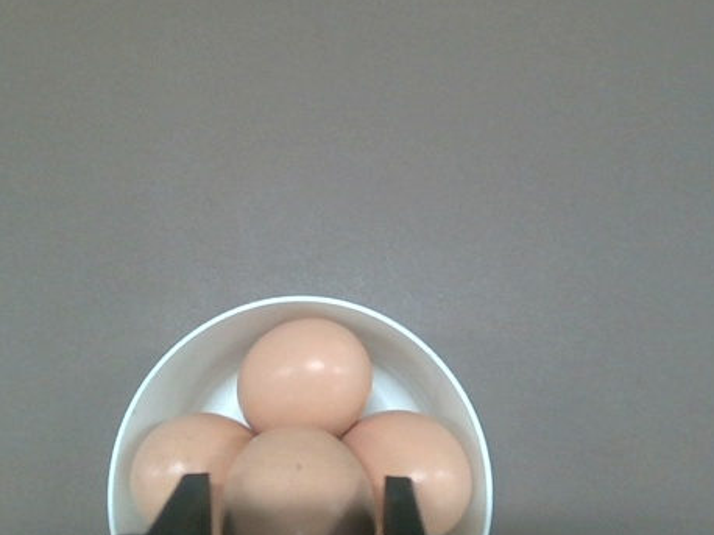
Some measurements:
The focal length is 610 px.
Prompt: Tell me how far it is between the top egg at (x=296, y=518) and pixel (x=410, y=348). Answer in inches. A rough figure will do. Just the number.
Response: 3

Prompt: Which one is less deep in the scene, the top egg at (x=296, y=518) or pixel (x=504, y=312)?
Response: top egg at (x=296, y=518)

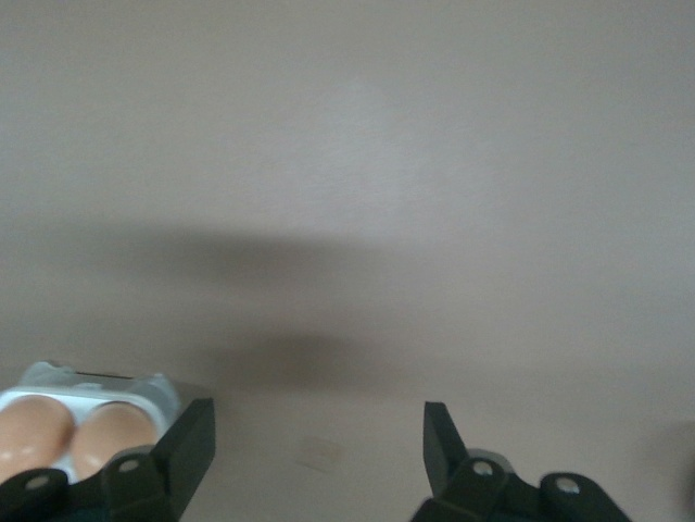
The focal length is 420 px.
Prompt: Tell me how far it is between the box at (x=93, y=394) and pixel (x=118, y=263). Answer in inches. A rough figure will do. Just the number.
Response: 3

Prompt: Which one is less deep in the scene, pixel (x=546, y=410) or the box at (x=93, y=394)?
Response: box at (x=93, y=394)

